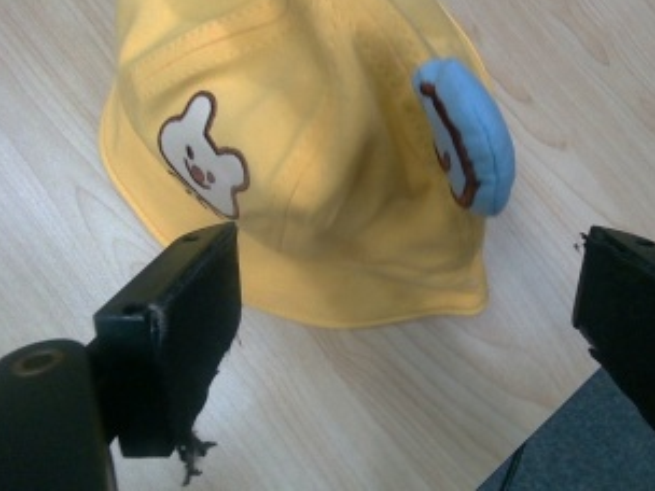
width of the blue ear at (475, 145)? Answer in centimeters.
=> 1.9 centimeters.
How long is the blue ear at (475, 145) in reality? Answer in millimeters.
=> 41 millimeters.
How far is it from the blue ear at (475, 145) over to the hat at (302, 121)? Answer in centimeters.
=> 6.1 centimeters.
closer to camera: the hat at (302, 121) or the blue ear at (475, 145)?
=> The blue ear.
